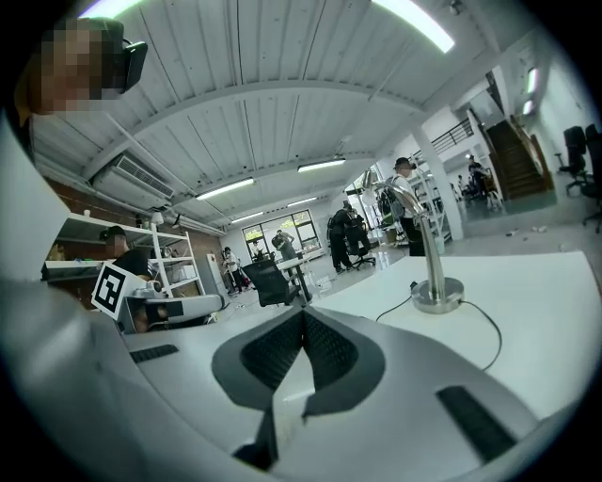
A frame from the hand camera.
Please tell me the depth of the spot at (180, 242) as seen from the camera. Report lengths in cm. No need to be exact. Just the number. 242
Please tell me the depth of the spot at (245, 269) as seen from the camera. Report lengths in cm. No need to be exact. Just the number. 173
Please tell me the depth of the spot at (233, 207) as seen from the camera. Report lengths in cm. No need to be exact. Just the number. 414
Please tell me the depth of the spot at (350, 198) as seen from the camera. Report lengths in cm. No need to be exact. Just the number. 459
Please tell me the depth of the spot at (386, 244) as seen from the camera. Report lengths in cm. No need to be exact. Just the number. 359
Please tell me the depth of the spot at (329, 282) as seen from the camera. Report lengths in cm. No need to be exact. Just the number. 289
